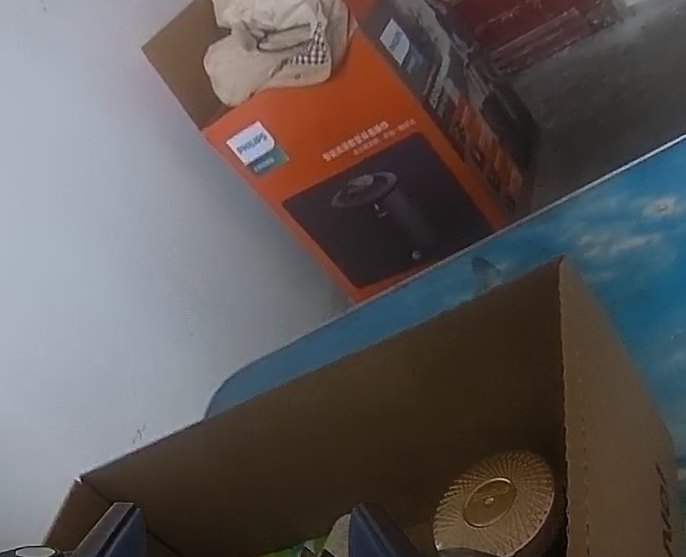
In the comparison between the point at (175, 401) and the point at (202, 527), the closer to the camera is the point at (202, 527).
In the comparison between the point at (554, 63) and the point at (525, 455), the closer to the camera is the point at (525, 455).
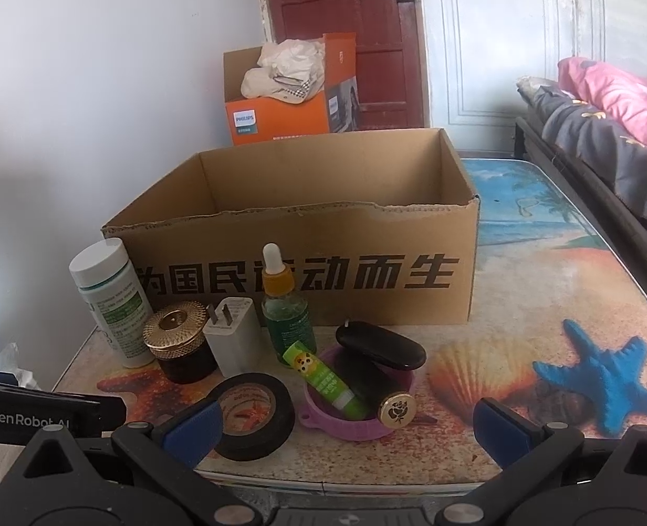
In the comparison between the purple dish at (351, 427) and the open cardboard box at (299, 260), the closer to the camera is the purple dish.
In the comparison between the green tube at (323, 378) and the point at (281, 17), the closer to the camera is the green tube at (323, 378).
